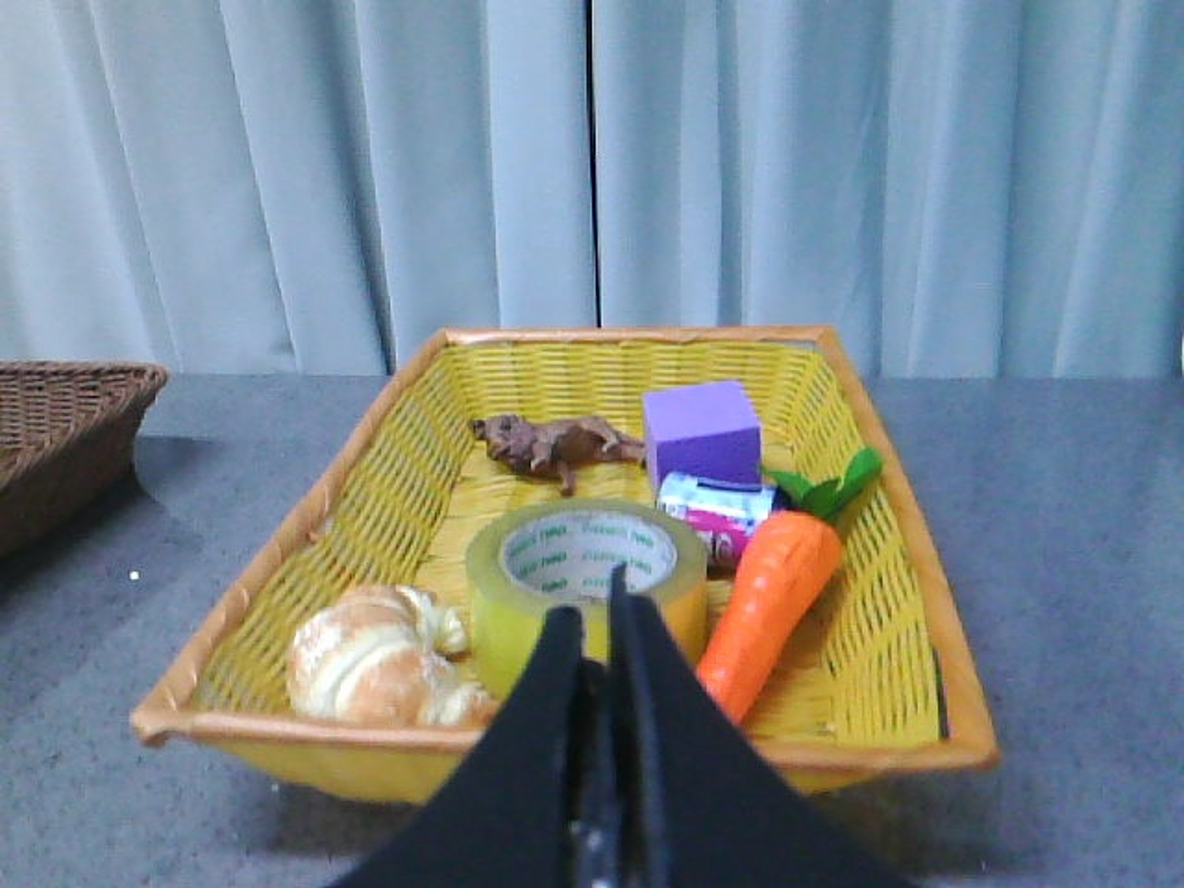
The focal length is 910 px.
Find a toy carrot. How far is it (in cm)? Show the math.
Position in the image: (790, 555)
Edge pixels: (741, 558), (821, 593)
Apparent size = √((821 − 741)² + (593 − 558)²) = 87 px
Actual size ≈ 3.7 cm
Distance from the camera = focal length × actual size ÷ apparent size = 910 × 3.7 ÷ 87 = 38.7 cm
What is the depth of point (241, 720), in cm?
30.7
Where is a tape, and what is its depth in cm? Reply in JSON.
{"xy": [544, 555], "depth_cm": 45.1}
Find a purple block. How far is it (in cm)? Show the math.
Position in the image: (700, 426)
Edge pixels: (647, 441), (759, 430)
Apparent size = √((759 − 647)² + (441 − 430)²) = 113 px
Actual size ≈ 6.2 cm
Distance from the camera = focal length × actual size ÷ apparent size = 910 × 6.2 ÷ 113 = 49.9 cm
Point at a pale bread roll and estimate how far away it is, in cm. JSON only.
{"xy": [367, 665], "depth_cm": 34.8}
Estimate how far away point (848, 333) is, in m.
0.767
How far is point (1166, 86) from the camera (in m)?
0.652
